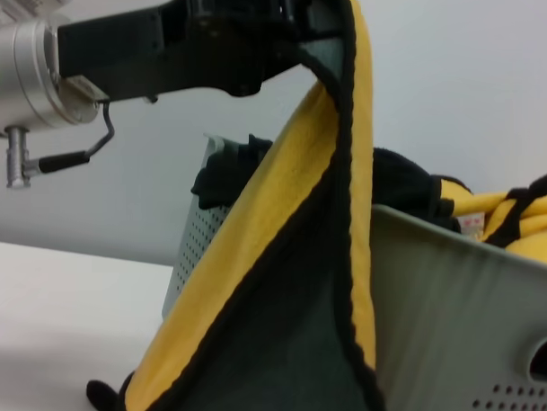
need distance the storage box @ [454, 293] to the spot at pixel [204, 176]
Answer in centimetres. Roughly is fine. -> 23 cm
Is the spot at pixel [466, 115] farther from the camera than the storage box @ [454, 293], or is it the other way around? -> The spot at pixel [466, 115]
Would the spot at pixel [127, 347] be more than 80 cm from the camera in this shot? Yes or no? -> No
distance camera the spot at pixel [204, 176]
Answer in centimetres. Roughly is fine. -> 44 cm
Estimate the distance between the camera and the spot at pixel [76, 198]. Answer in centimetres. Roughly is fine. -> 70 cm
Length of the straight line joining the spot at pixel [127, 347] and the spot at pixel [76, 198] (centimetres)? Roughly is fine. -> 27 cm
How far into the scene is the spot at pixel [406, 376], counting from the camera (centimetres)? Roughly is fine. -> 30 cm
